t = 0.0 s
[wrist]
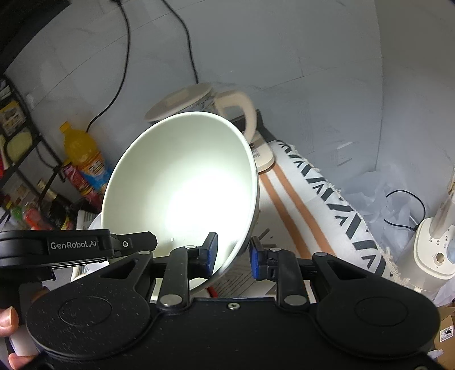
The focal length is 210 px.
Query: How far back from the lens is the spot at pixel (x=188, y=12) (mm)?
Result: around 358mm
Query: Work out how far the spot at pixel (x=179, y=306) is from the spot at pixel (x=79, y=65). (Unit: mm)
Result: around 581mm
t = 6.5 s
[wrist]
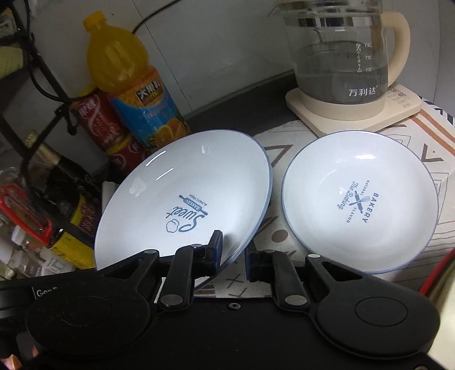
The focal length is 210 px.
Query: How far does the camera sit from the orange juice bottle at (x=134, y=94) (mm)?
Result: around 228mm
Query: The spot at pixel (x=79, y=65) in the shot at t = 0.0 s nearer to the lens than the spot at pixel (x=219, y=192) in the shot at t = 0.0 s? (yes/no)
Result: no
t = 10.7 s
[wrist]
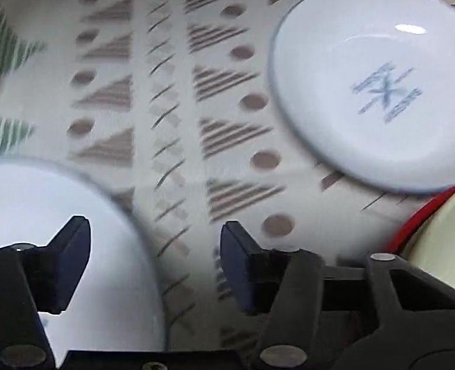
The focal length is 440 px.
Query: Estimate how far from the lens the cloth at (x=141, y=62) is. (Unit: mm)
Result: around 320mm
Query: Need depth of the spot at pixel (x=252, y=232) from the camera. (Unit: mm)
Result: around 258mm
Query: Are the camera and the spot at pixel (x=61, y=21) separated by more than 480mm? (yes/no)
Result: no
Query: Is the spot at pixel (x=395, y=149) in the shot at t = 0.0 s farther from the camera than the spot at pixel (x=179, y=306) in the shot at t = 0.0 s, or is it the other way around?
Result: the spot at pixel (x=395, y=149) in the shot at t = 0.0 s
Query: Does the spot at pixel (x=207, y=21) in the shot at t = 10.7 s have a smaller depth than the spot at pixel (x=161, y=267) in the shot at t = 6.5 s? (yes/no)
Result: no
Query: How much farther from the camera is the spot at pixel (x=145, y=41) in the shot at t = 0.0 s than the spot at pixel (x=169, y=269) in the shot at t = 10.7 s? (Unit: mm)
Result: 124mm
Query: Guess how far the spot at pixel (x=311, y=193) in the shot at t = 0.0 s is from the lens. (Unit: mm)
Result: around 367mm
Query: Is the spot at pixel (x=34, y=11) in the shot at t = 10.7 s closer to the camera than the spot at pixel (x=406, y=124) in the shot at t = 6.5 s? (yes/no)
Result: no
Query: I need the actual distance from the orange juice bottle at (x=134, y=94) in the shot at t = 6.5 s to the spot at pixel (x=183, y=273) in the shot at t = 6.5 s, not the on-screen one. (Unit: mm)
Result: around 242mm
